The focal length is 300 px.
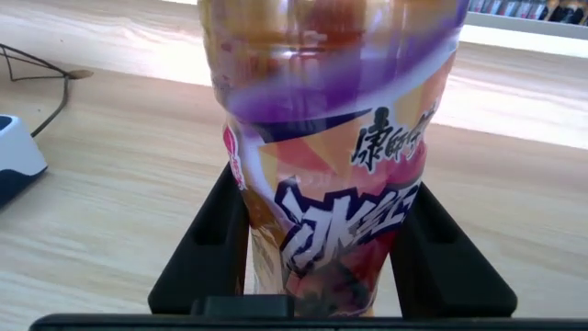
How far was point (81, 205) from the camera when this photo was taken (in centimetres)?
29.4

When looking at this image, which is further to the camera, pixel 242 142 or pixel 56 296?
pixel 56 296

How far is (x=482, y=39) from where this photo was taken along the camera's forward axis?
331mm

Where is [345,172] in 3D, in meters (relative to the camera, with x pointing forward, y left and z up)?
(0.069, -0.013, -0.002)

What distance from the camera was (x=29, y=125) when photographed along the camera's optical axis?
401 millimetres

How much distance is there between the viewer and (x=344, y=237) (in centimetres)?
8.0

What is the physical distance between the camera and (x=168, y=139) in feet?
1.28

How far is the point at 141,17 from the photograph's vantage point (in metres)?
0.49

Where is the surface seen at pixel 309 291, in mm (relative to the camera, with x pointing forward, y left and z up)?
(93, -6, -40)

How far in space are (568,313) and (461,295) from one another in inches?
10.98

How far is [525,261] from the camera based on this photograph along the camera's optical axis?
0.28 m

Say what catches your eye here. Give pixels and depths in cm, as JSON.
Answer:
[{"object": "bottle", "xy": [327, 157], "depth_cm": 6.7}]

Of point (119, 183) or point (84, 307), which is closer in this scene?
point (84, 307)

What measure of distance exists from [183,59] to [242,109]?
50.6 centimetres

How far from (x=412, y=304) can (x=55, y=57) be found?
28.76 inches

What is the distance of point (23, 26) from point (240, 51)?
2.373 ft

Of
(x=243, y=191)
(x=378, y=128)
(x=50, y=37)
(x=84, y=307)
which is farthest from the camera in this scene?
(x=50, y=37)

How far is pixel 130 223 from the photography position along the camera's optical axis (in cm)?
28.0
